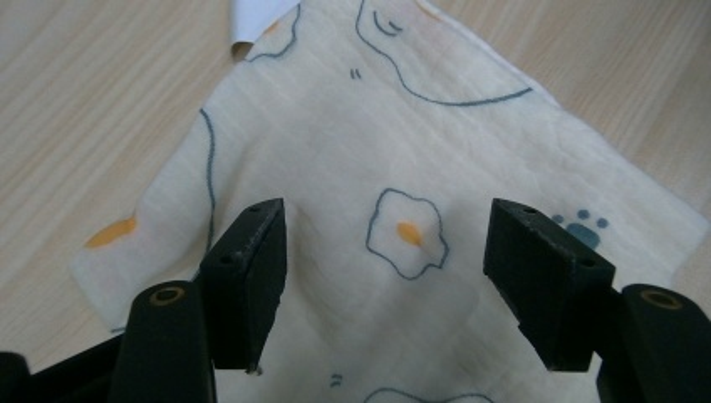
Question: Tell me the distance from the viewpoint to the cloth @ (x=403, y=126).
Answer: 12.3 cm.

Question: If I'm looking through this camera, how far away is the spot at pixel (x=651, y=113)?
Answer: 13.5 cm or so.

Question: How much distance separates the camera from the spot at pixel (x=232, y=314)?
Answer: About 6.7 cm from the camera.

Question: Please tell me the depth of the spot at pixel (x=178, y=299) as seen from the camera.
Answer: It's about 6.3 cm away.

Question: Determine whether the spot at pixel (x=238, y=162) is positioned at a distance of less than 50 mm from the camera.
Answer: nope

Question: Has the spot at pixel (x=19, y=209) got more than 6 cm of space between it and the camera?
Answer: yep

